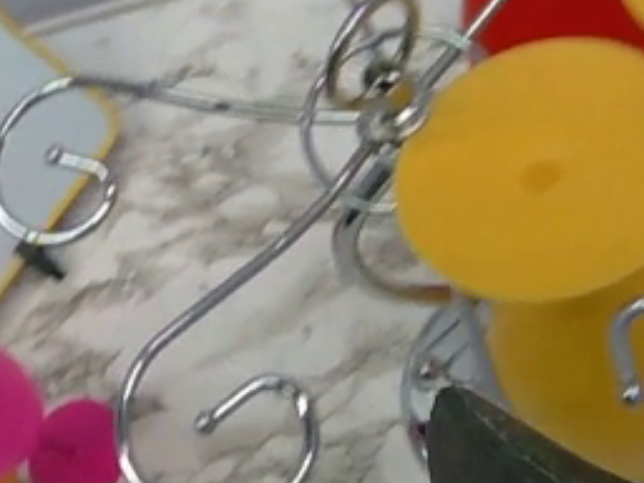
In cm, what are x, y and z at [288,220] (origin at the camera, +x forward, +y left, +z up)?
(65.7, 2.4, 1.4)

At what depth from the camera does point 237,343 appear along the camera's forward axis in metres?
0.63

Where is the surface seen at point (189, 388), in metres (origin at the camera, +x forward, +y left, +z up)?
(0.631, 0.086, -0.095)

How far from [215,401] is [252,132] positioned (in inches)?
7.59

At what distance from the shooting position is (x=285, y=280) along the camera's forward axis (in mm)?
641

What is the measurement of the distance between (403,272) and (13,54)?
0.30m

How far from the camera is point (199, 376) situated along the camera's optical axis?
2.073ft

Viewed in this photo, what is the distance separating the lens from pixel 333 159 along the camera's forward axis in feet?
2.18

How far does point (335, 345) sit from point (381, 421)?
0.183 ft

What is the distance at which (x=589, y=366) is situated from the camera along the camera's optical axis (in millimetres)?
309

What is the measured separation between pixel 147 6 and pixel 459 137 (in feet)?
1.83

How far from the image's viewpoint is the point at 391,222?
0.63 meters

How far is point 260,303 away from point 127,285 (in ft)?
0.34

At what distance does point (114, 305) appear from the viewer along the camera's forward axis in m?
0.67

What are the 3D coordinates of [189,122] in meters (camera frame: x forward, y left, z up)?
(0.715, 0.097, 0.086)

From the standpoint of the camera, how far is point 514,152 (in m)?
0.26

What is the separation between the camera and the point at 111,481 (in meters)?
0.62

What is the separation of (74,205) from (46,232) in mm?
37
